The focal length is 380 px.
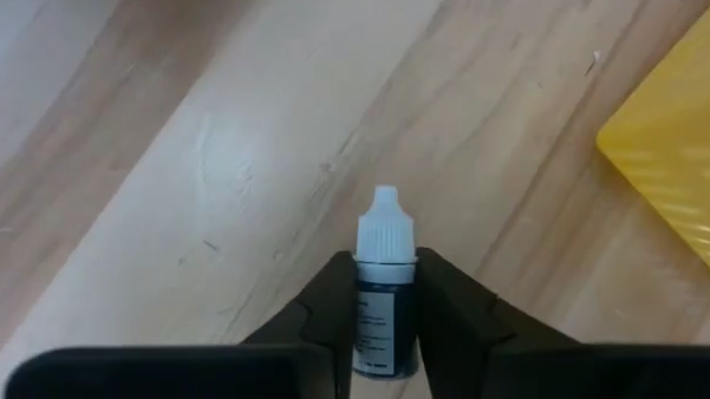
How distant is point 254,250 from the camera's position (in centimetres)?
10.5

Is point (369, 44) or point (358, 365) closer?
point (358, 365)

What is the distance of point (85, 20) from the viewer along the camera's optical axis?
0.099 m

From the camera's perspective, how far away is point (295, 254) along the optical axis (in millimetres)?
107

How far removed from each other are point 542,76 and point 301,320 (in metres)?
0.103

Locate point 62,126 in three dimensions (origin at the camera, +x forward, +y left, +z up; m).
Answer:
(0.098, 0.077, 0.019)

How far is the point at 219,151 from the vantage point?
104 millimetres

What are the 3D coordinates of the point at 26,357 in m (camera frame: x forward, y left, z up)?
(0.096, 0.085, -0.041)

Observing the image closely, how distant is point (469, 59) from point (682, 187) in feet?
0.216

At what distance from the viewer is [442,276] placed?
0.085m

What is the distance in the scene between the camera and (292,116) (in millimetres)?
107

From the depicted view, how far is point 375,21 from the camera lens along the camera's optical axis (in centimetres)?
11.0

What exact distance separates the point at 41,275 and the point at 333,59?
96 mm

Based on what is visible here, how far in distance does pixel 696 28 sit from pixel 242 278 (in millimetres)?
158

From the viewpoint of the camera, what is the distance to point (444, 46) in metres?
0.113

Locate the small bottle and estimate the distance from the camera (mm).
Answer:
[385,294], 90 mm
